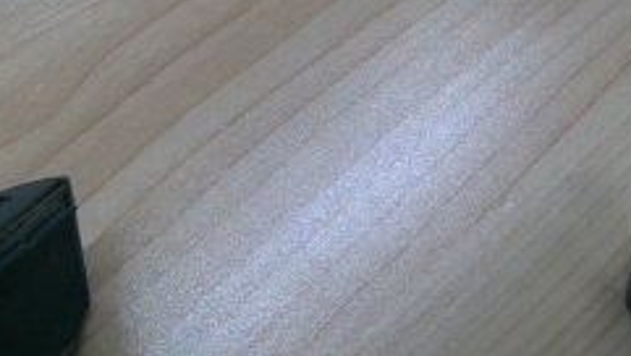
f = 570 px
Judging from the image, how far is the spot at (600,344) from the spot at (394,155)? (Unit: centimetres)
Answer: Close to 4.9 centimetres.
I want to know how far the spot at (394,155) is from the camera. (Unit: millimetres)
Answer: The depth is 110 millimetres.
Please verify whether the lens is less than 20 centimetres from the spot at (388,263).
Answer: Yes
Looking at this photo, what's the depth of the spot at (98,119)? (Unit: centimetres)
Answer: Close to 11.3 centimetres.
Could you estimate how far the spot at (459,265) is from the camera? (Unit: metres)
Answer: The spot at (459,265) sits about 0.101 metres away.
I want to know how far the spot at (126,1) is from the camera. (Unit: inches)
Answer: The camera is 5.0 inches from the spot at (126,1).
